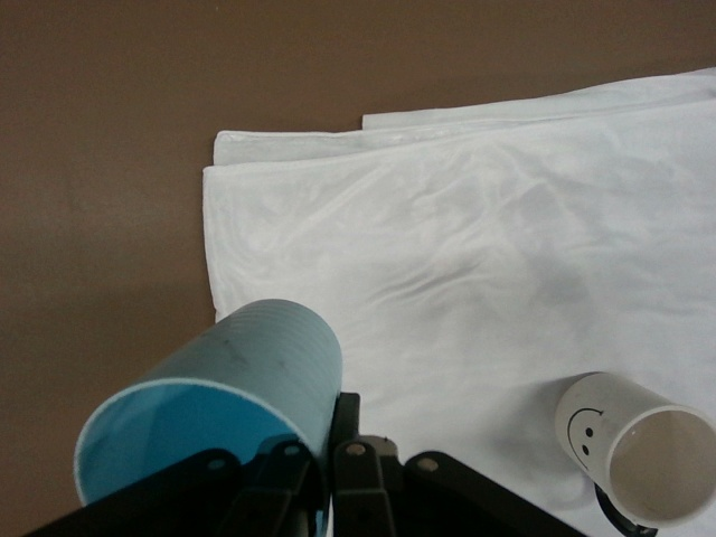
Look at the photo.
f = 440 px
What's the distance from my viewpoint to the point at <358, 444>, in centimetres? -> That's 11.2cm.
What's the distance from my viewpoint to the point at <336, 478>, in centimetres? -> That's 9.6cm.
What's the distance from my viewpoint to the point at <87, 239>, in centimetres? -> That's 34.8cm.
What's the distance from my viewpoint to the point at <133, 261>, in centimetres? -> That's 35.3cm.
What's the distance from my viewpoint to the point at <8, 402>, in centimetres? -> That's 36.3cm.
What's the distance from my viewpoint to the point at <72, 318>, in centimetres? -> That's 35.7cm.
